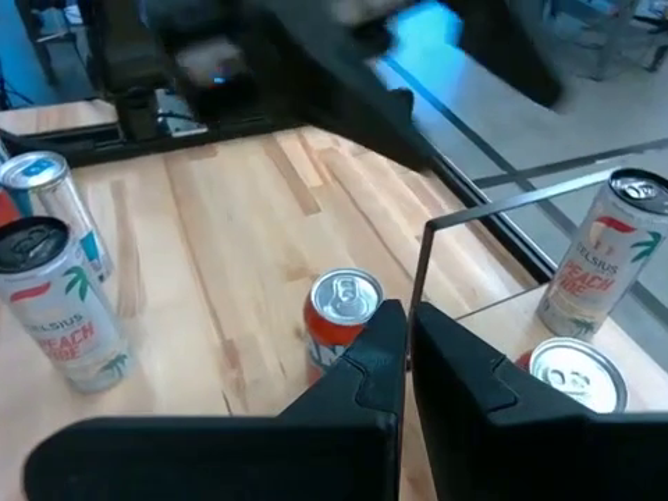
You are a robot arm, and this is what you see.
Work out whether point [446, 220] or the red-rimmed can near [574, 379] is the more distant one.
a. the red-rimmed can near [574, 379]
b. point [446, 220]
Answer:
b
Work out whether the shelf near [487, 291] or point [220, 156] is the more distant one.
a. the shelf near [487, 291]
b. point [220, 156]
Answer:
b
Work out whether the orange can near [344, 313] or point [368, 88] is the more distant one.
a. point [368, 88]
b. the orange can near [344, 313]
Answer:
b
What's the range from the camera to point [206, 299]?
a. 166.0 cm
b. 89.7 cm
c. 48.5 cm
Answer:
c
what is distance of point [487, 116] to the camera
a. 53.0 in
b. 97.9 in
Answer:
b
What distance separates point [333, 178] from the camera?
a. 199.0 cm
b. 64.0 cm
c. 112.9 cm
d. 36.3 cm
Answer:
b
